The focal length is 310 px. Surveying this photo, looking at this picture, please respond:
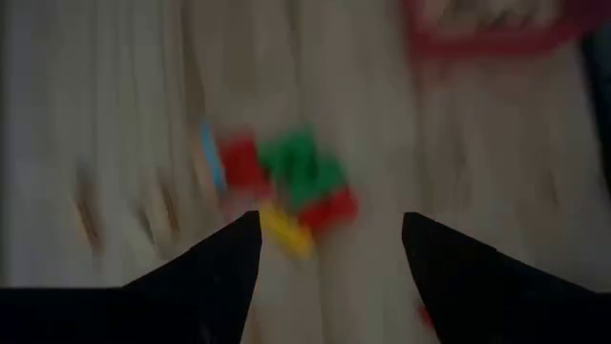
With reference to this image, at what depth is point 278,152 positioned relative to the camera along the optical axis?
1.108 feet

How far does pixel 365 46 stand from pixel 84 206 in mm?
394

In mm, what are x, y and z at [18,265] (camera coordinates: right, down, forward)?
(-347, 108, 367)

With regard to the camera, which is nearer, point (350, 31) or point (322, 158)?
point (322, 158)

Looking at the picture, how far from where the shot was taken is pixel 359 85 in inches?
14.65

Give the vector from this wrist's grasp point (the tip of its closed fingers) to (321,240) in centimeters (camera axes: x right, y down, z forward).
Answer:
(0.5, 5.6, 24.3)

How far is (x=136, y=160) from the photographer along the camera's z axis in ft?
1.228

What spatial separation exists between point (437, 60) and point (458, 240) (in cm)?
34.8

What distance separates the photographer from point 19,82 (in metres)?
0.395

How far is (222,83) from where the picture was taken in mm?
382

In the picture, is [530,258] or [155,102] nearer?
[530,258]

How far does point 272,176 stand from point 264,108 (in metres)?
0.089

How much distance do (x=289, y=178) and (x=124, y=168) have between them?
0.207m

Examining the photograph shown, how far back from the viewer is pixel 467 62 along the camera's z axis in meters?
0.369

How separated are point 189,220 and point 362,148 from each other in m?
0.220

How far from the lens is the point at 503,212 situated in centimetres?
34.8

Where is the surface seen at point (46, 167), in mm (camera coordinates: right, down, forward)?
(-325, -9, 380)

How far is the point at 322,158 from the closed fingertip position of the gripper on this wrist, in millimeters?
234

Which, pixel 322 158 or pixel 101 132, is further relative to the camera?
pixel 101 132

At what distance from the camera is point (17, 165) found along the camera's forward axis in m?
0.382

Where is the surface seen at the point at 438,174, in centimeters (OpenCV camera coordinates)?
(15.1, 0.0, 35.6)

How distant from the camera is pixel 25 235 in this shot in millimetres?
371

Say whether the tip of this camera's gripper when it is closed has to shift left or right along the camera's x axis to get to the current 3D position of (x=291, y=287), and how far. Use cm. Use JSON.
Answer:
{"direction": "left", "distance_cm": 2.8}

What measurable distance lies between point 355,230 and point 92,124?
35.0 centimetres

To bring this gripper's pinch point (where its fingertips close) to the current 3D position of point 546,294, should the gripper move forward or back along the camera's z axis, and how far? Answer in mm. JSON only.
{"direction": "back", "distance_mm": 55}
